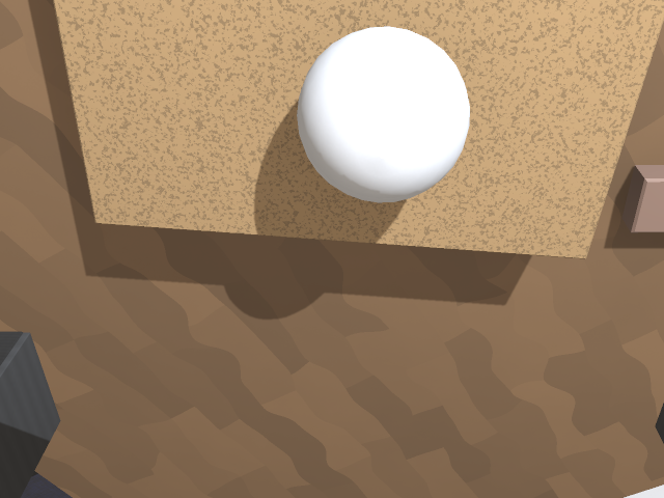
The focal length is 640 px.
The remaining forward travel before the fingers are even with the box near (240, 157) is 6.1 in.
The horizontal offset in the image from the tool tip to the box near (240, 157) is 1.8 in to the left.
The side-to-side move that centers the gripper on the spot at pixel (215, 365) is 3.4 in to the left.
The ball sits 7.1 in from the camera.
